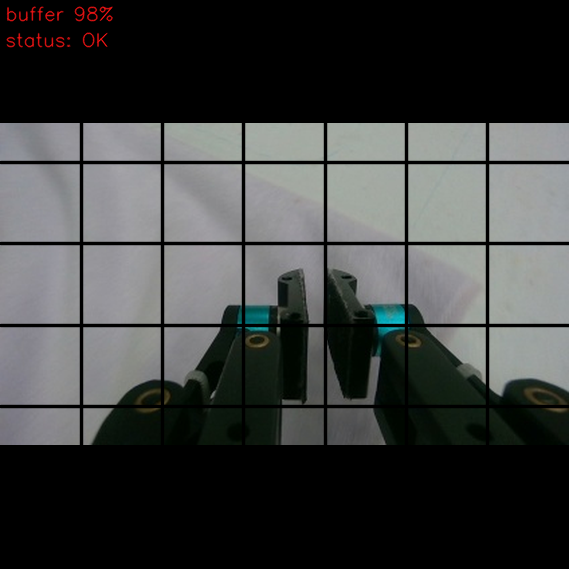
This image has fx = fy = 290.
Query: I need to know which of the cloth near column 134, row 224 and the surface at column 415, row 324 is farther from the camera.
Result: the cloth near column 134, row 224
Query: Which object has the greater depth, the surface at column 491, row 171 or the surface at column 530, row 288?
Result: the surface at column 491, row 171
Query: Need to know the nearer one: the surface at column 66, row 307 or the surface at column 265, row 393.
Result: the surface at column 265, row 393
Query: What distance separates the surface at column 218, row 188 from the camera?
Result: 7.6 in
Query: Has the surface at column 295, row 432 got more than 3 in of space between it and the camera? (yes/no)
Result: yes
